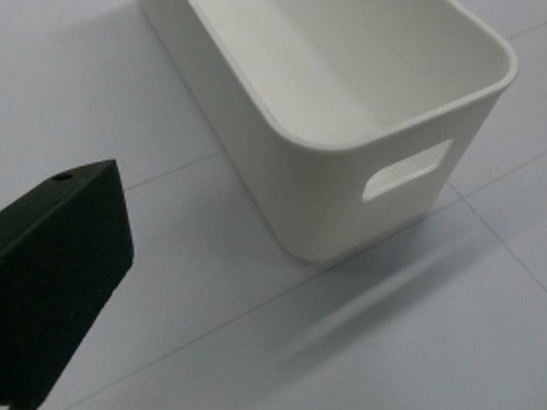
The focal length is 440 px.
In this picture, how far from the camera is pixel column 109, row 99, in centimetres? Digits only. 27.9
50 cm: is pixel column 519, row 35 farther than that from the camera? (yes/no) No
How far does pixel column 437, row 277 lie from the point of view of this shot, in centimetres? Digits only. 20.5
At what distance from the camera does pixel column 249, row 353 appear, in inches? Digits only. 7.5
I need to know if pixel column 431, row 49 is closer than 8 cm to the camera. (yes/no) No
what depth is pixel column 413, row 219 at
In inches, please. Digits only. 8.8
